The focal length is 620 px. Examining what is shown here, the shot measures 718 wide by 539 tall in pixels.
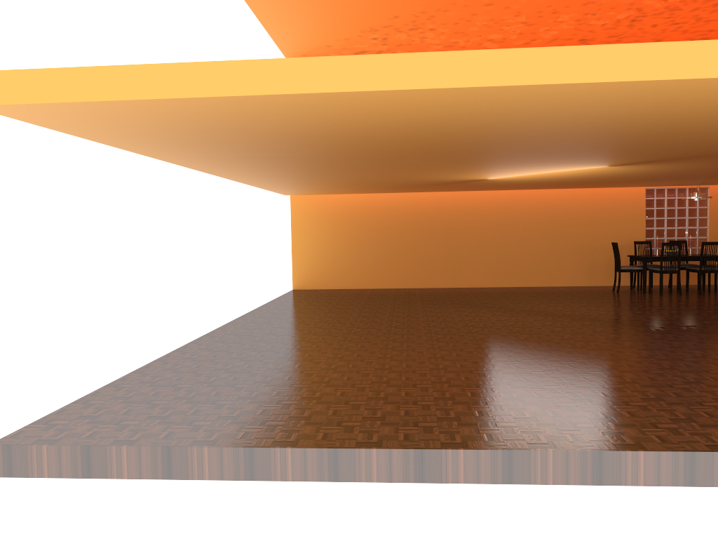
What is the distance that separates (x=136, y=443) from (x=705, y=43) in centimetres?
331

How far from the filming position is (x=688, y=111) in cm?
362

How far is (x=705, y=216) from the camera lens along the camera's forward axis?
1089 centimetres

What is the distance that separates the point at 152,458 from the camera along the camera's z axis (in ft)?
10.2

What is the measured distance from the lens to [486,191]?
11.2 metres

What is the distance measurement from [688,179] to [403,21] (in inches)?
188

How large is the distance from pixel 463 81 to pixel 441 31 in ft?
25.0

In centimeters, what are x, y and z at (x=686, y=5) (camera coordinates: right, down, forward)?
(468, -378, 890)

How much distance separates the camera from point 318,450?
305cm

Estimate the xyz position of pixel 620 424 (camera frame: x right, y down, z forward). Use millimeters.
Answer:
(1394, 829, 3318)

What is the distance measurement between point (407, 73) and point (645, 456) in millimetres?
2115

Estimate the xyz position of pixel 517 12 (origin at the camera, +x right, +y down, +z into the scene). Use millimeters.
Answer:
(2312, -3740, 9050)

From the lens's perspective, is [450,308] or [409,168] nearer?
[409,168]

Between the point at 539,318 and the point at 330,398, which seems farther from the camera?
the point at 539,318

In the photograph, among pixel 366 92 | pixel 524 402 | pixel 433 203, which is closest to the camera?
pixel 366 92

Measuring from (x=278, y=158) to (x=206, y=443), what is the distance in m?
3.04

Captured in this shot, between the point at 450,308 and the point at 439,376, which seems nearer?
the point at 439,376

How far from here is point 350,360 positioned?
511 centimetres

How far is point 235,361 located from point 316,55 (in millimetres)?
7461

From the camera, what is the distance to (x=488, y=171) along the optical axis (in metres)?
7.16

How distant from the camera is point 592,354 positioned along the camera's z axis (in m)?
5.18

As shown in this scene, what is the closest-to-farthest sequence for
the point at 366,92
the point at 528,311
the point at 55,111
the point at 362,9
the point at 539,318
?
the point at 366,92 → the point at 55,111 → the point at 539,318 → the point at 528,311 → the point at 362,9

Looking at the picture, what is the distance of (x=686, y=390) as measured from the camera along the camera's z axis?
157 inches
